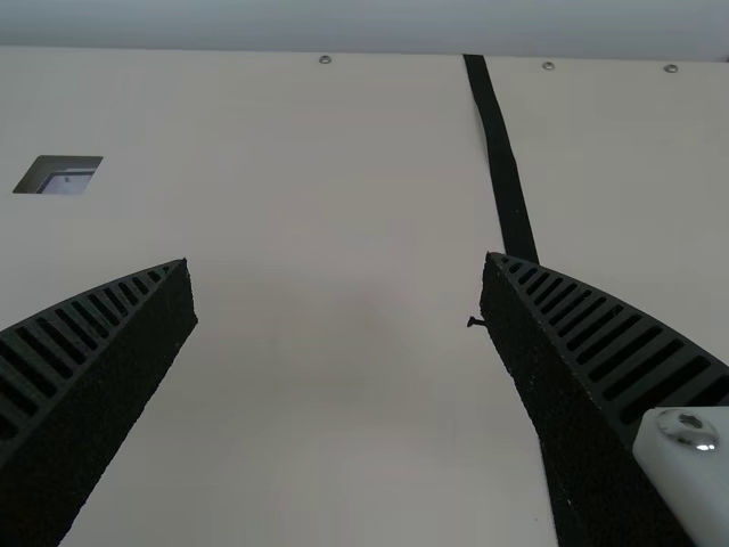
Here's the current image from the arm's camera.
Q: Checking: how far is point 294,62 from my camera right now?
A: 20.3in
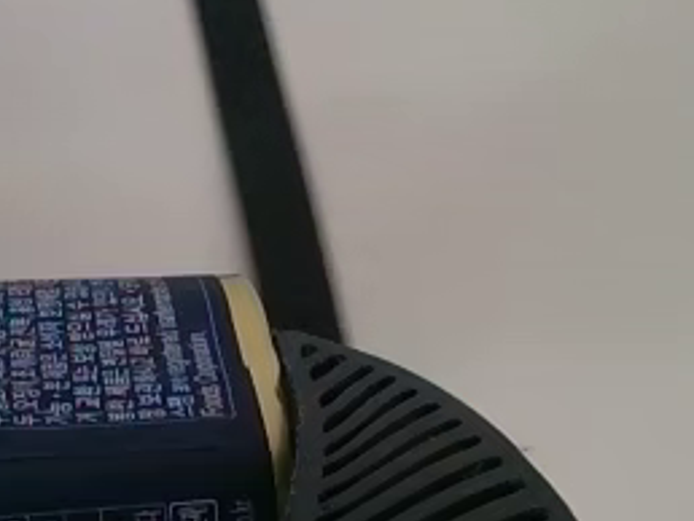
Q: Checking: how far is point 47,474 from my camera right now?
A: 3.9in
